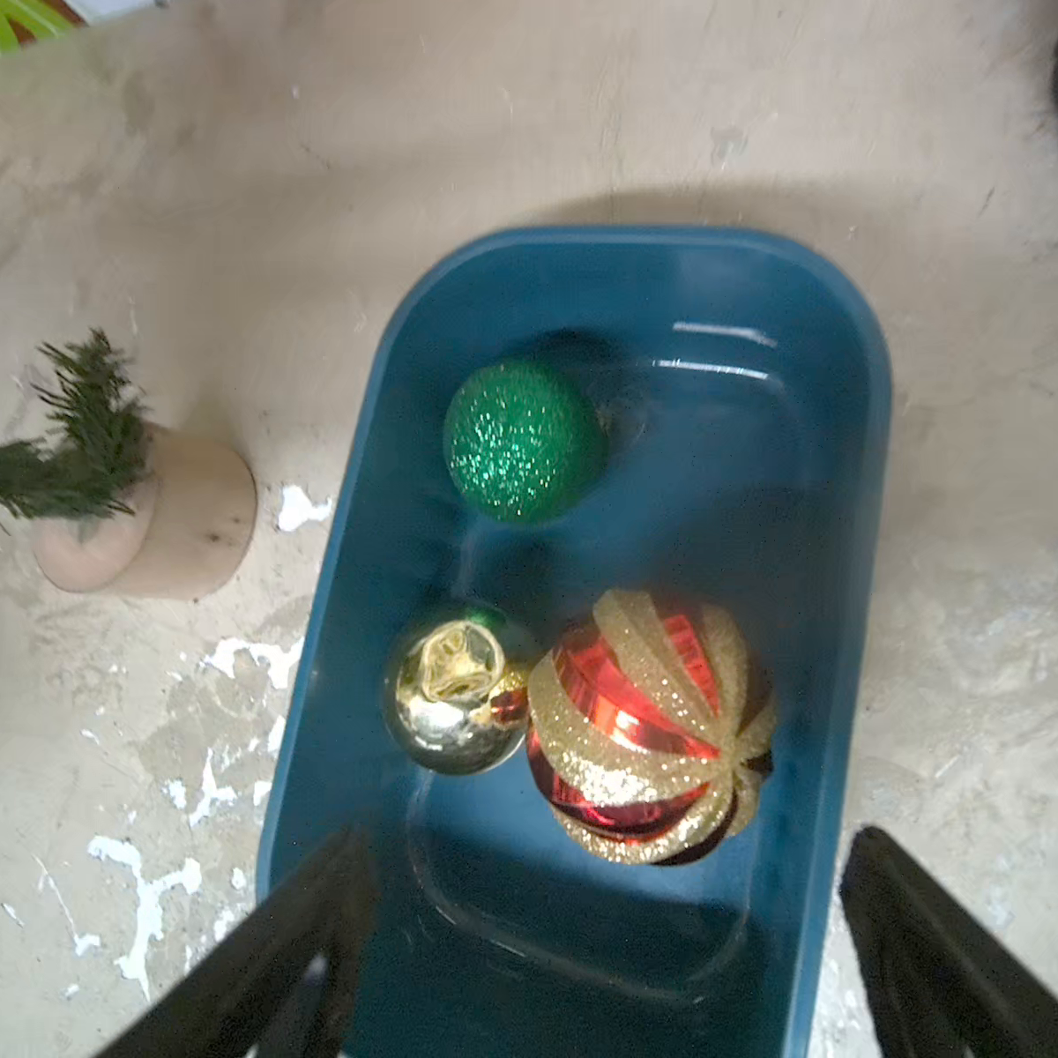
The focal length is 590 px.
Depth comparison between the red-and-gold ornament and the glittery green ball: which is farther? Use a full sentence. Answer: Of the red-and-gold ornament and the glittery green ball, the one sitting further away is the glittery green ball.
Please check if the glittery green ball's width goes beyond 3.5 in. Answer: no
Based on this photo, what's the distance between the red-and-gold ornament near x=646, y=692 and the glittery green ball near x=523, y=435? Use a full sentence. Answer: The red-and-gold ornament near x=646, y=692 and the glittery green ball near x=523, y=435 are 3.6 in apart.
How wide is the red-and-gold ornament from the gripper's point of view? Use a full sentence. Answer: The breadth of the red-and-gold ornament is about 2.6 in.
